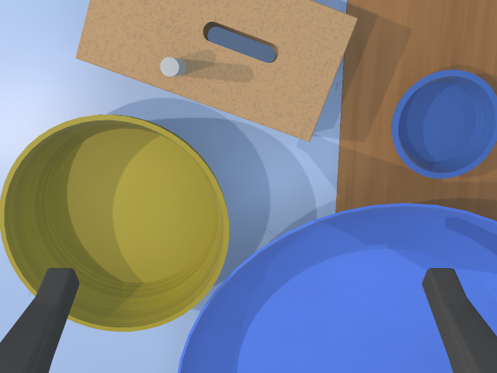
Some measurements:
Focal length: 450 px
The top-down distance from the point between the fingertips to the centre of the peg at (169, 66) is 0.075 meters.
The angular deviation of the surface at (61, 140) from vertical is 14°.
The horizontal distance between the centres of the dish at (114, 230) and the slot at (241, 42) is 0.125 meters.
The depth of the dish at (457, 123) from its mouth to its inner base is 0.014 meters.
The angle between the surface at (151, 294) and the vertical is 17°.
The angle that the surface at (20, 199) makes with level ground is 78°.
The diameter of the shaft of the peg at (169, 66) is 0.009 meters.
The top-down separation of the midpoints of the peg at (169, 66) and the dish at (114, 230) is 0.097 meters.
